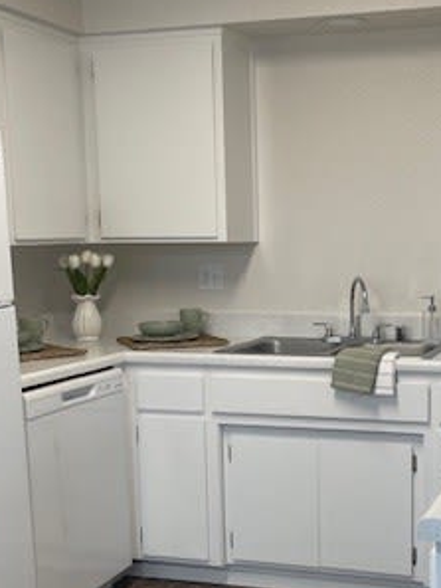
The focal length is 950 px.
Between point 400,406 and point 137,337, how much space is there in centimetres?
126

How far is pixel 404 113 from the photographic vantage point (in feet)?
12.4

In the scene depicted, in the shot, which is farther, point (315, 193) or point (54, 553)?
point (315, 193)

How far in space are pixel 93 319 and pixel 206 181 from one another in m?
0.72

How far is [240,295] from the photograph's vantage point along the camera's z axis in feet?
13.3

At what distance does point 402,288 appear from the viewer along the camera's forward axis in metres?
3.79

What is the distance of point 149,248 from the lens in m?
4.20

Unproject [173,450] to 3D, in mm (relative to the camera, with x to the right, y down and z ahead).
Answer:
(-177, 584, 3535)

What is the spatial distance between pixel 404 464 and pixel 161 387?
95 cm

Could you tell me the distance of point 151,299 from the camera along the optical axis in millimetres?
4225

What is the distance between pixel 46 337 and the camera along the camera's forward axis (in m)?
4.05

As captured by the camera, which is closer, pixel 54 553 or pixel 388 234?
pixel 54 553

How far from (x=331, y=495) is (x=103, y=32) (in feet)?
6.58

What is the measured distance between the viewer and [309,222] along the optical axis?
3943 mm

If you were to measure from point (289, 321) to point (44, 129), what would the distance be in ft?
3.96

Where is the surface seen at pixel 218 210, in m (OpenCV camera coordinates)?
(0.00, -0.32, 3.73)

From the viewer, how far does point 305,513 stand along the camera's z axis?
3.36 m

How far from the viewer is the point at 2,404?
105 inches

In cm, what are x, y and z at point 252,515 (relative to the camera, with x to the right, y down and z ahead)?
(11, 82, 344)

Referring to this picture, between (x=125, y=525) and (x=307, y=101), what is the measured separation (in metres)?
1.83
